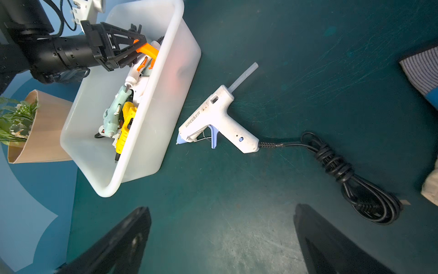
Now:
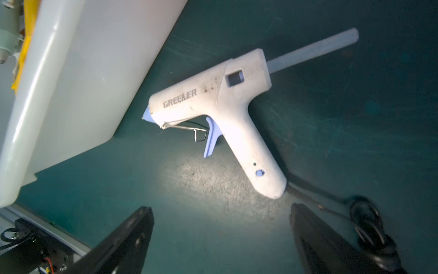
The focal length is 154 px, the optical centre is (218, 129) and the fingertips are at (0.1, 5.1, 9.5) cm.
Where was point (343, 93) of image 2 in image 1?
[269, 88]
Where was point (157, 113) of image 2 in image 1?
[183, 132]
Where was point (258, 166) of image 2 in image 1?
[239, 136]
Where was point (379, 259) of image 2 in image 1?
[320, 153]
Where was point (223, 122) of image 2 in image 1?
[215, 122]
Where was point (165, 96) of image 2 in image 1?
[186, 122]
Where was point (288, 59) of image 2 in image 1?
[236, 84]
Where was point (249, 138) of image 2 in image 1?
[229, 123]
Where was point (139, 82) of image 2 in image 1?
[173, 127]
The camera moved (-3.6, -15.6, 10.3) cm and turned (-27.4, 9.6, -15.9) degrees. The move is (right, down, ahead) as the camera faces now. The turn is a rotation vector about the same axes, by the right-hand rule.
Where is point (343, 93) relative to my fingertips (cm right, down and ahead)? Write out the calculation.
Match in image 1: (269, 88)
Lens distortion: small
Corrected for the turn = (269, 88) rotated by (27.4, -9.6, 15.9) degrees = (273, 13)
Shift in y = 13 - 93 = -80 px
Pixels from centre = 13 - 129 = -116 px
Depth = (focal length * move down - pixels from centre * move ahead) / shift = (154 * (-15.6) - (-116) * 10.3) / (-80) = (-2402.4 - (-1194.8)) / (-80) = -1207.6 / (-80) = 15.1 cm
Right of the camera ~ 12.3 cm
Down from the camera ~ -3.3 cm
From the fingertips = (right, down, depth) - fingertips = (12.3, -3.3, 15.1) - (0.1, 5.1, 9.5) = (12.2, -8.4, 5.6) cm
Between the fingers? no
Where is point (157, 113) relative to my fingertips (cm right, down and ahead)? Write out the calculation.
Match in image 1: (183, 132)
Lens distortion: small
Corrected for the turn = (183, 132) rotated by (27.4, -9.6, 15.9) degrees = (160, 35)
Shift in y = 35 - 113 = -78 px
Pixels from centre = 35 - 129 = -94 px
Depth = (focal length * move down - pixels from centre * move ahead) / shift = (154 * (-15.6) - (-94) * 10.3) / (-78) = (-2402.4 - (-968.2)) / (-78) = -1434.2 / (-78) = 18.4 cm
Right of the camera = (x - centre x) * depth / focal length = (157 - 218) * 18.4 / 154 = -7.3 cm
Down from the camera = (y - centre y) * depth / focal length = (113 - 129) * 18.4 / 154 = -1.9 cm
From the fingertips = (right, down, depth) - fingertips = (-7.3, -1.9, 18.4) - (0.1, 5.1, 9.5) = (-7.4, -7.0, 8.9) cm
Between the fingers? no
